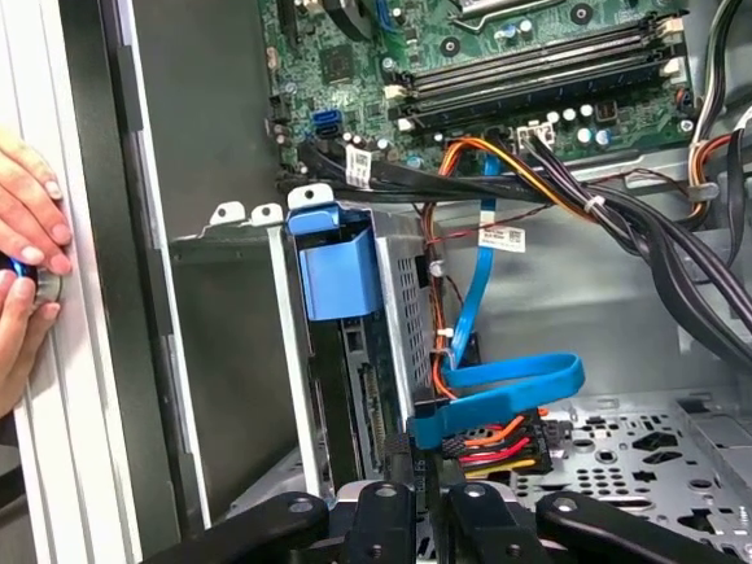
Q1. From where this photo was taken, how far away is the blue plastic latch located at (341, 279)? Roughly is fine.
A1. 7 inches

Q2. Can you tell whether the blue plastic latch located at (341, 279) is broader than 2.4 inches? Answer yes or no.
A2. No

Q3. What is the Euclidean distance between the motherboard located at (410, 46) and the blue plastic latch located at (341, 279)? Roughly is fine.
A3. 8 inches

